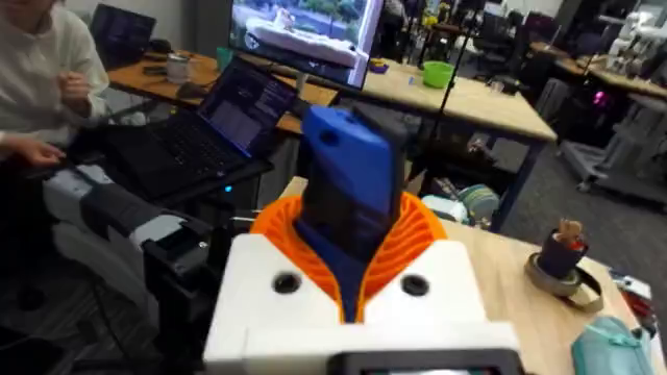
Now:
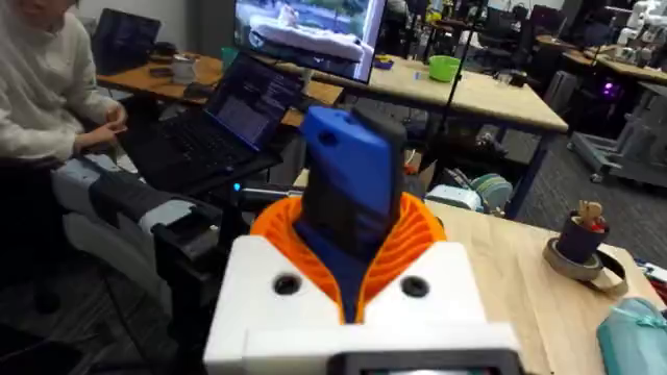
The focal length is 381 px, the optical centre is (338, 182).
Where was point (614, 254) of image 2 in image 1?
[592, 271]
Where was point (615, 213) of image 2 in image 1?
[599, 223]
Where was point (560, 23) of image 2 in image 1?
[554, 31]
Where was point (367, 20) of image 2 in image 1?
[363, 25]
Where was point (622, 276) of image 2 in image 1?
[599, 293]
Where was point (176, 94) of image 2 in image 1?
[169, 94]
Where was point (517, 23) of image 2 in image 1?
[512, 29]
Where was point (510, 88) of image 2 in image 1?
[502, 95]
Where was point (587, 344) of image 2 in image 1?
[561, 359]
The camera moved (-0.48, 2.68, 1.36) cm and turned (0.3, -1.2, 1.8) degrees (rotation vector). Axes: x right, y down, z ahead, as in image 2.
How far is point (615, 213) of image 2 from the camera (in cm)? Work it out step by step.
Same point in image 1: (599, 223)
Lens distortion: small
Without the rotation = (599, 223) rotated by (-0.3, 1.2, -1.8) degrees = (612, 217)
Parallax in y = 217 - 213 = 4 px, too small to triangulate
Depth by eye ≈ 262.0 cm
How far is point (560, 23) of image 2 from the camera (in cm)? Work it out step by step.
Same point in image 1: (554, 31)
Lens distortion: small
Without the rotation = (554, 31) rotated by (-0.3, 1.2, -1.8) degrees = (559, 25)
Parallax in y = 25 - 23 = 2 px, too small to triangulate
Depth by eye ≈ 523.1 cm
